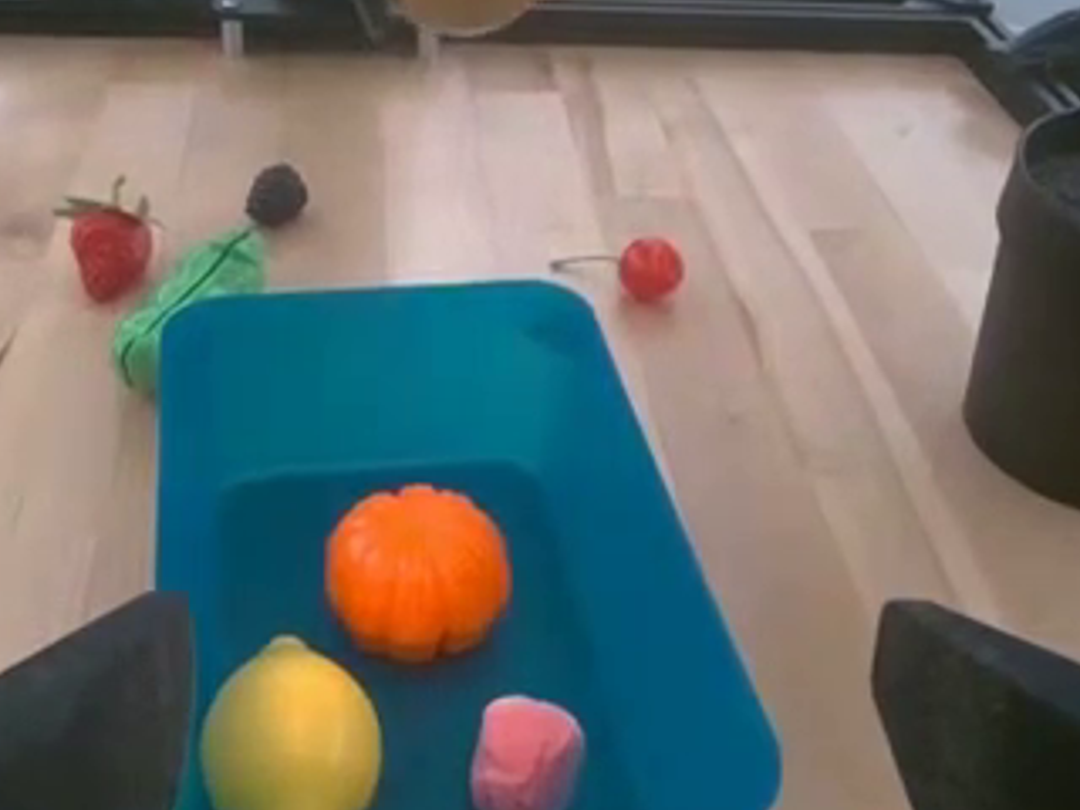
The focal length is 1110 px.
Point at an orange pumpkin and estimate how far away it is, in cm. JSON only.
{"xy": [416, 568], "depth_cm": 29.8}
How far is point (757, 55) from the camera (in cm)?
63.4
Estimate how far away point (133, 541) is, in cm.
34.8
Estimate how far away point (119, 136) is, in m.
0.535
